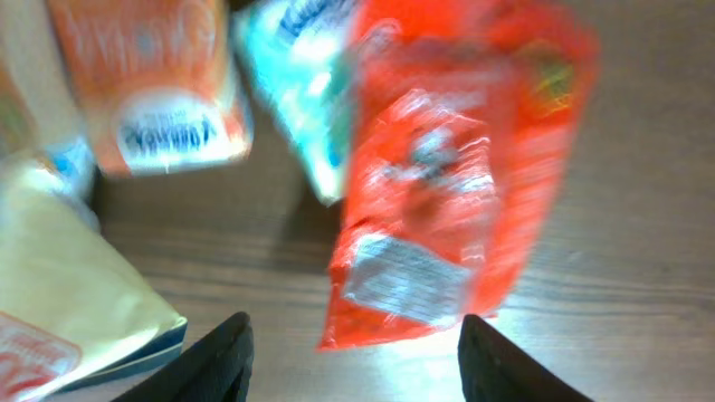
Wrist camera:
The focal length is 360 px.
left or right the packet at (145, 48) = Left
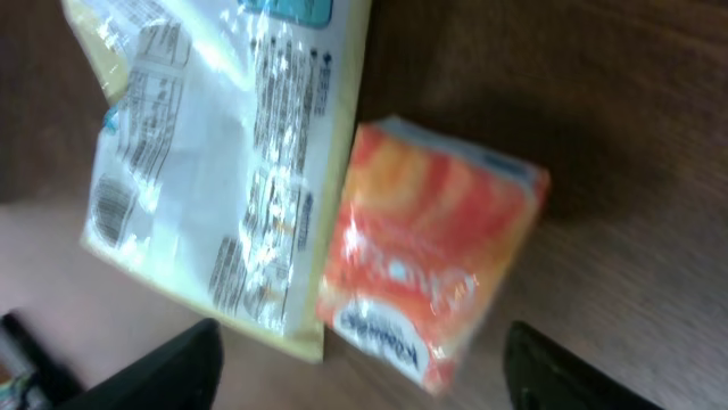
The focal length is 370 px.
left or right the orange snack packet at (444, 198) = Right
